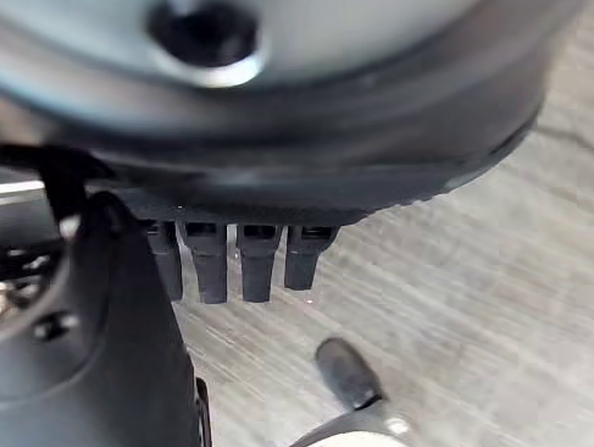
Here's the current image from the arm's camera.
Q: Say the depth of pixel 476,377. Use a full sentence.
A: The range from the camera to pixel 476,377 is 582 mm.
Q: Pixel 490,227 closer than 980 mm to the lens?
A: yep
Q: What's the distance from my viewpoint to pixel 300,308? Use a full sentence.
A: The estimated depth of pixel 300,308 from the camera is 624 mm.
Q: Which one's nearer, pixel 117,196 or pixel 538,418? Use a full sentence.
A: In this photo, of pixel 117,196 and pixel 538,418, the one closer to the camera is pixel 117,196.
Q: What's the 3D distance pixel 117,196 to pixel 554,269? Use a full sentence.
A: As the crow flies, pixel 117,196 to pixel 554,269 is 675 mm.
